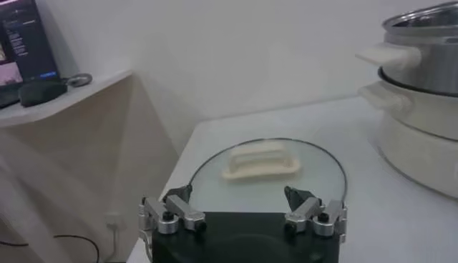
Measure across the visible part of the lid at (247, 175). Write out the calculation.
Actual size: about 28.7 cm
Edge pixels: (194, 175), (345, 175)
Size in pixels = 345 - 194 = 151 px
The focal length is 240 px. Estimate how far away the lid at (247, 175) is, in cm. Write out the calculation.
Distance from the camera = focal length * actual size / size in pixels = 240 * 28.7 / 151 = 45.6 cm
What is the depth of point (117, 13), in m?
0.651
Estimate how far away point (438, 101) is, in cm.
26.7
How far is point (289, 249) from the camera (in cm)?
12.5
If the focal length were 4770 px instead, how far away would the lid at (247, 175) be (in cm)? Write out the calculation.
Distance from the camera = focal length * actual size / size in pixels = 4770 * 28.7 / 151 = 906.6 cm
